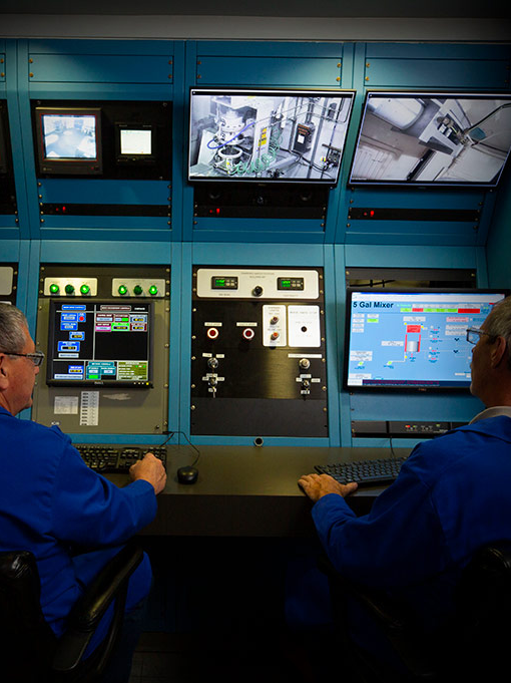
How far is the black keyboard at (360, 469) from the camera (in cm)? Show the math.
Opposite edges: (315, 469), (406, 459)
Real span ≈ 31.6 cm
Apparent span = √((406 - 315)² + (469 - 459)²) = 92 px
Focal length ≈ 450 px
Depth = focal length × real span / apparent span = 450 × 31.6 / 92 = 154.6 cm
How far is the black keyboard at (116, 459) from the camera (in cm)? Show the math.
Opposite edges: (82, 458), (167, 458)
Real span ≈ 31.1 cm
Apparent span = 167 - 82 = 85 px
Depth = focal length × real span / apparent span = 450 × 31.1 / 85 = 164.6 cm
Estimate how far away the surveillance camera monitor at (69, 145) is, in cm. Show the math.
Opposite edges: (68, 108), (68, 175)
Real span ≈ 29.5 cm
Apparent span = 175 - 108 = 67 px
Depth = focal length × real span / apparent span = 450 × 29.5 / 67 = 198.1 cm
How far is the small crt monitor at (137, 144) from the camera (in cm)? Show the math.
Opposite edges: (115, 142), (154, 142)
Real span ≈ 17.1 cm
Apparent span = 154 - 115 = 39 px
Depth = focal length × real span / apparent span = 450 × 17.1 / 39 = 197.3 cm
